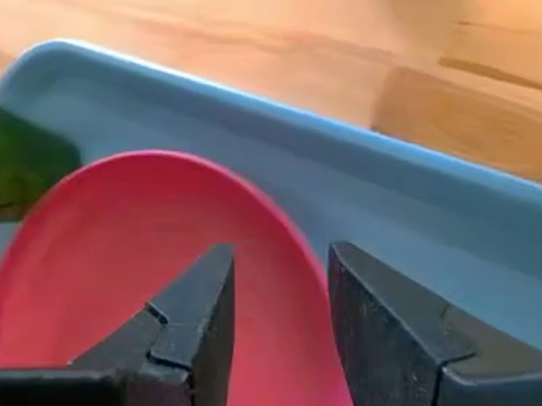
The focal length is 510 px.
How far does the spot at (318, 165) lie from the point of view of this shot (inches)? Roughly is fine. Around 11 inches
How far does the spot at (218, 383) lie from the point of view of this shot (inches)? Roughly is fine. Around 3 inches
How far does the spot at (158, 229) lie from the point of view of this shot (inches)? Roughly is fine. Around 12 inches
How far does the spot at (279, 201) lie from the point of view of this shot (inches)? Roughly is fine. Around 11 inches
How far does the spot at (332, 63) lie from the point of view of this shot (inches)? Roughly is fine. Around 11 inches
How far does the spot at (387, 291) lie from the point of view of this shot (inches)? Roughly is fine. Around 3 inches
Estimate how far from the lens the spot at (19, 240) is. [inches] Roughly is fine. Around 12 inches
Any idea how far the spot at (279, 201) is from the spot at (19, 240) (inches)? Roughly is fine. Around 7 inches
